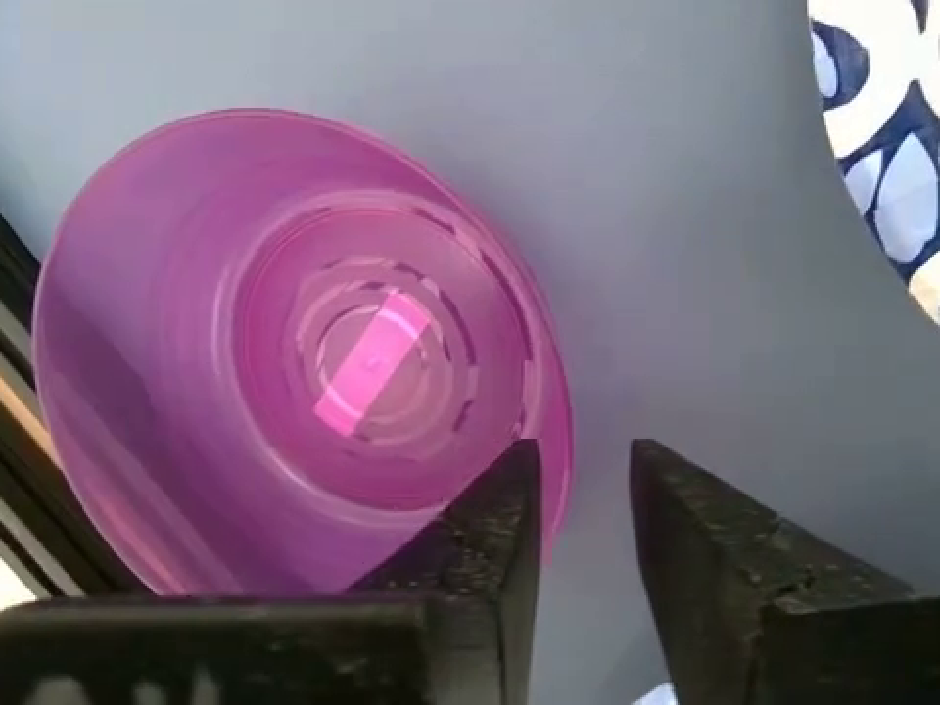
gap between jaw tips and the purple bowl at pixel (296, 353)?
Right now, the purple bowl at pixel (296, 353) is 0.08 m from the gripper tips.
